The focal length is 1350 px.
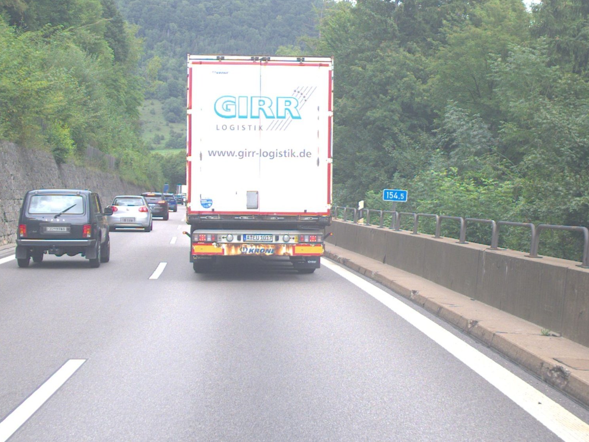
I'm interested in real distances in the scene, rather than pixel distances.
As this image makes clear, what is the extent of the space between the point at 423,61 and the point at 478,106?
16358 millimetres

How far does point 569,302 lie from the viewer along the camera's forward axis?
1377 cm

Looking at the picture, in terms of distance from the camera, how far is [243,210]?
75.2ft

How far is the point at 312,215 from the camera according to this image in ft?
75.0

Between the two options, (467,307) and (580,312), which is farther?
(467,307)

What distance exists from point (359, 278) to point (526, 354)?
12127mm

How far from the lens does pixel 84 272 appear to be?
2544 cm

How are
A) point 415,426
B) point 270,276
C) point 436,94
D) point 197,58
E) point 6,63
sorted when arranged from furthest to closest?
point 436,94 > point 6,63 > point 270,276 > point 197,58 > point 415,426

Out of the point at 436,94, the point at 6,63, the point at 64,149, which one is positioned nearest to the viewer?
the point at 6,63

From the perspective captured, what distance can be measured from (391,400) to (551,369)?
1.93 m

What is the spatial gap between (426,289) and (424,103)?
5414cm

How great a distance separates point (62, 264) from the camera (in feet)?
92.2

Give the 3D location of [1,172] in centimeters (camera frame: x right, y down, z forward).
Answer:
(-823, -135, 3793)

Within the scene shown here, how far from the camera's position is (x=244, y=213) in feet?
75.0

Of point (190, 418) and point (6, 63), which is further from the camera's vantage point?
point (6, 63)

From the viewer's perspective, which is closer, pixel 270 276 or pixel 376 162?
pixel 270 276

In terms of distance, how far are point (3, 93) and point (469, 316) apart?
92.0 feet

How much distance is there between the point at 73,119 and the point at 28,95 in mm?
14839

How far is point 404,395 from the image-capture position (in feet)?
34.5

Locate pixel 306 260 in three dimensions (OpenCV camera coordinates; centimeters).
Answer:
(22, 72, 2471)

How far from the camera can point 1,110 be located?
39.3 m

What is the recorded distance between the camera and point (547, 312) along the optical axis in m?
14.8

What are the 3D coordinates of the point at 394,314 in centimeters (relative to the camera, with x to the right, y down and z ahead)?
(130, 120, 1751)
